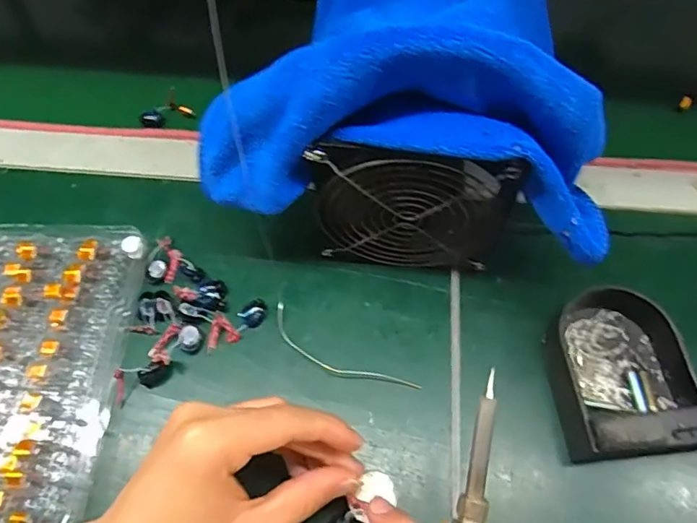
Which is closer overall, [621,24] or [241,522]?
[241,522]

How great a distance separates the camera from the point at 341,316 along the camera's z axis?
35.7cm

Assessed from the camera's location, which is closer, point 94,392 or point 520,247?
point 94,392

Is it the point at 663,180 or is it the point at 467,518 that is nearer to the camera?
the point at 467,518

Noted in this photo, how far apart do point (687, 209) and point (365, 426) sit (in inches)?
11.88

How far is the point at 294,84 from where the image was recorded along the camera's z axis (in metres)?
0.264

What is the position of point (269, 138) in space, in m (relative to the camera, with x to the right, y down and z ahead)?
(-0.044, -0.068, 0.290)

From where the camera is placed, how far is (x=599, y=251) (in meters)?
0.283

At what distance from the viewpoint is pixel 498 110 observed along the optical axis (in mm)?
273

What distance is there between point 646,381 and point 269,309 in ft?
0.806

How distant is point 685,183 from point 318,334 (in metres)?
0.317

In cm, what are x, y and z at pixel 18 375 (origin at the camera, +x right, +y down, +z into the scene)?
(-20.5, 7.1, 32.5)

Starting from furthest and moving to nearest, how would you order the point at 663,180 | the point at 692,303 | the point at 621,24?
the point at 621,24 → the point at 663,180 → the point at 692,303

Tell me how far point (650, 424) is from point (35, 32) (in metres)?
1.340

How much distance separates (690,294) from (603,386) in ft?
0.362

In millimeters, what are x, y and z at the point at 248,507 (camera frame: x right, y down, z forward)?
(-47, 116, 246)

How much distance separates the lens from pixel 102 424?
319 mm

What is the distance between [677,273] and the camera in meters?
0.374

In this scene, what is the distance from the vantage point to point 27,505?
288mm

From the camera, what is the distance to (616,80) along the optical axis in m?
1.011

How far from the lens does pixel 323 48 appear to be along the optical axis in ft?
0.819

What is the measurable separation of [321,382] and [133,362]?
122 millimetres

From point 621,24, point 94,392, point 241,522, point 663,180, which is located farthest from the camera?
point 621,24
